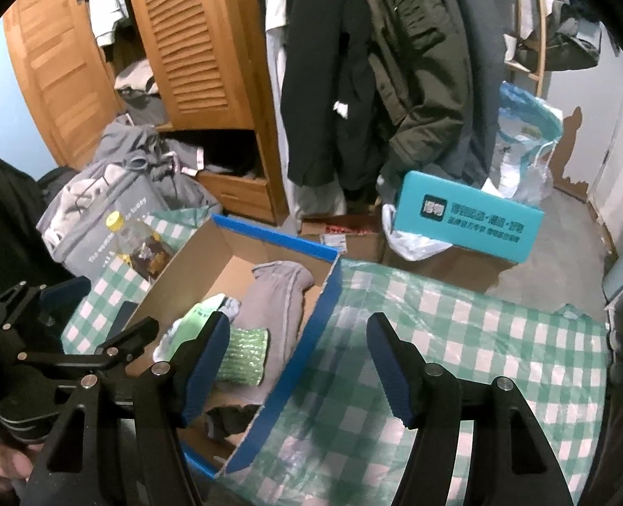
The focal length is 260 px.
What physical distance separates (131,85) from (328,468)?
1.305 meters

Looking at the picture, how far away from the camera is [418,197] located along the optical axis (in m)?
0.501

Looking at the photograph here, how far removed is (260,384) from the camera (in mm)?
300

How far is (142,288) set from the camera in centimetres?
47.3

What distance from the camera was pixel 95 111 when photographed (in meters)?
0.723

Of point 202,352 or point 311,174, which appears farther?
point 311,174

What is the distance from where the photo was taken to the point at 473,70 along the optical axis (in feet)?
1.073

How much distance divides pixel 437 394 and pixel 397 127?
0.608m

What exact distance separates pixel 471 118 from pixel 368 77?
229mm

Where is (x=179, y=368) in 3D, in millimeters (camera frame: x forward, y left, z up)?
(74, 44, -39)

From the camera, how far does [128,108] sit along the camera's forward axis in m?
0.845

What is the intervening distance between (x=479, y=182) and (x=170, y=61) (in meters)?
0.922

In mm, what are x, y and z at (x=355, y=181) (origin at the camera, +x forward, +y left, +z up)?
(611, -107, 172)

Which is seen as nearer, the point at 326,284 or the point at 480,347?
the point at 326,284

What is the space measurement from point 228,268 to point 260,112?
49.8 centimetres

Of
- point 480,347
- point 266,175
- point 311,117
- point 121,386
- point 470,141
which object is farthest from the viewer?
point 266,175

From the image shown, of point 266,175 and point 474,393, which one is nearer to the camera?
point 474,393

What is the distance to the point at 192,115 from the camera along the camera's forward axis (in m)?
0.737

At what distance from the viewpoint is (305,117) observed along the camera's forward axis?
1.739 feet

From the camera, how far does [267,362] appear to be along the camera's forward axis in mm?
318

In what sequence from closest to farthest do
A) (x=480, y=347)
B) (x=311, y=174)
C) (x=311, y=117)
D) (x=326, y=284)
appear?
(x=326, y=284), (x=480, y=347), (x=311, y=117), (x=311, y=174)

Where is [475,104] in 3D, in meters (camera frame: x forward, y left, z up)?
(0.374, -0.321, 0.286)

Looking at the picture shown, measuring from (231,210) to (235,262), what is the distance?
0.644 metres
